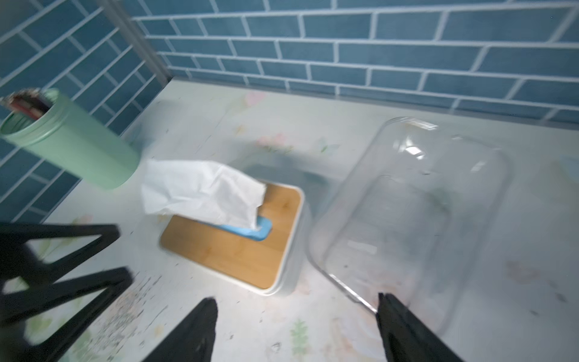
If the hand keeps moving straight where it points, how far until the fingertips are level with the tissue box located at (260, 265)? Tell me briefly.
Answer:
Looks like 0.101m.
Along the line the hand is pointing, how far ahead of the fingertips does the lid located at (401, 228) lie? Tell me briefly.
Answer:
The lid located at (401, 228): 0.166m.
Please check if the fingers are aligned to the tissue box located at (260, 265) within 0.05m.
Answer:
no
Is the white tissue paper located at (204, 191) within a radius of 0.09m around the gripper fingertips?
Answer:
no
lateral delta fingertips to the lid located at (401, 228)
Tell me briefly.
Answer:
0.148m right, roughly.
